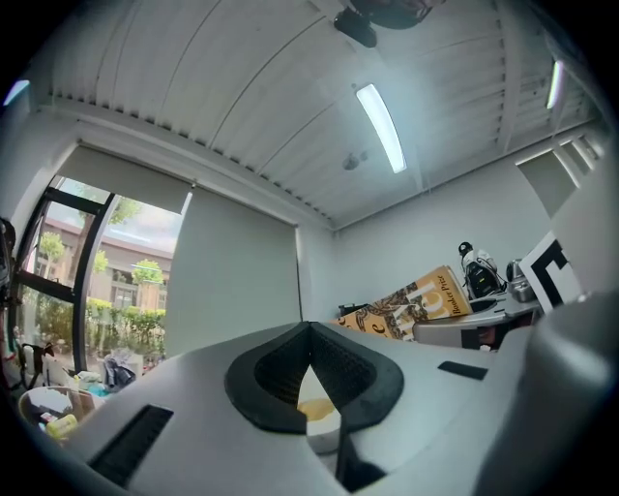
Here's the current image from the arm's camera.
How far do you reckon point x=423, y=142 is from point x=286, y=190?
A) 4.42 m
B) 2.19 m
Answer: B
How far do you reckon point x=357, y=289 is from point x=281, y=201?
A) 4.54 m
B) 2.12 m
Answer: B
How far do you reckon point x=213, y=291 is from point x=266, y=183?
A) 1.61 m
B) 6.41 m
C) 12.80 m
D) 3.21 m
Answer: A
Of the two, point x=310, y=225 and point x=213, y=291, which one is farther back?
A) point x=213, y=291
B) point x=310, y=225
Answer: B
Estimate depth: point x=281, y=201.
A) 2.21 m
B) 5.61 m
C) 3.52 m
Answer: A
